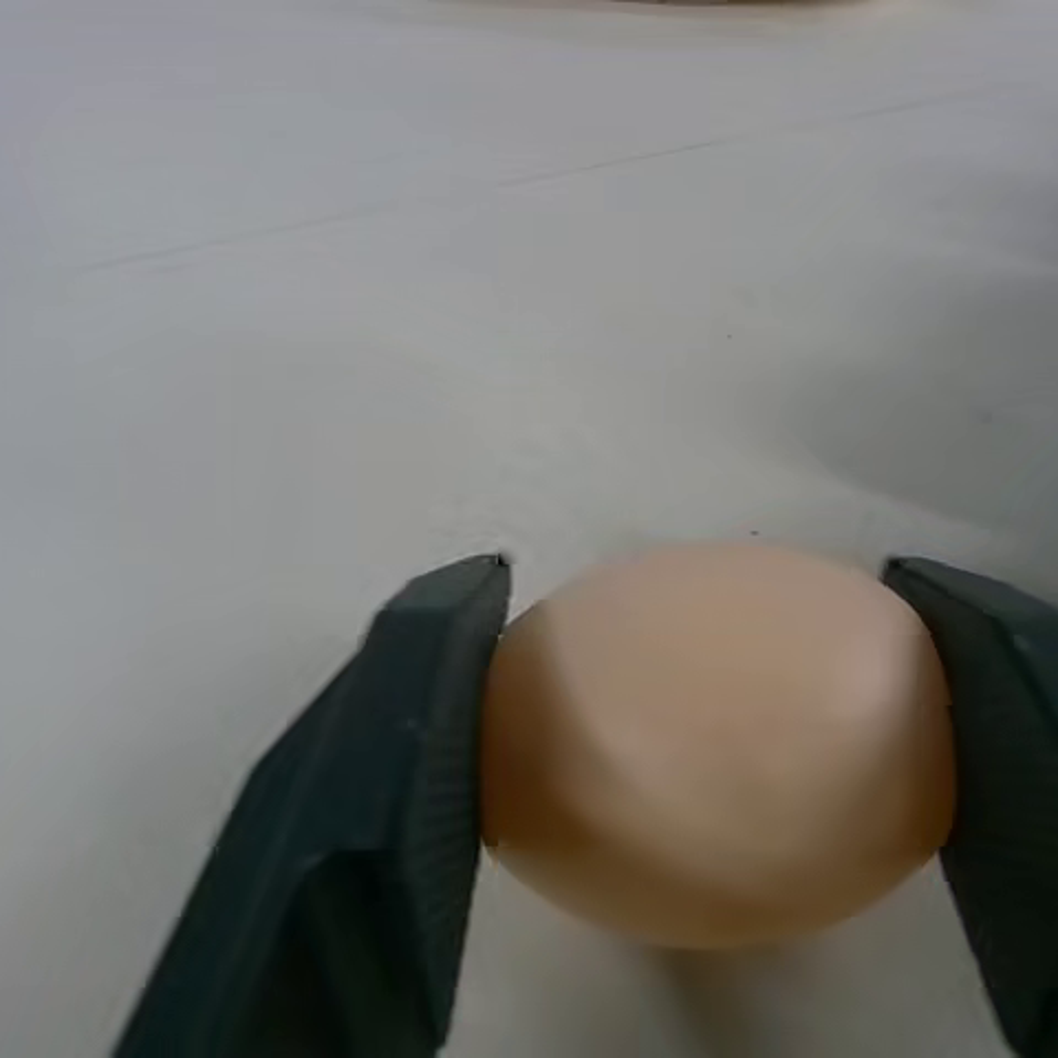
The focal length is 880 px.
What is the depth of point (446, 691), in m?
0.07
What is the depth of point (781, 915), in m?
0.07
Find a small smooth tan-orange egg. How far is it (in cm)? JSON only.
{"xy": [719, 728], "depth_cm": 7.3}
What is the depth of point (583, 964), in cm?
8.8
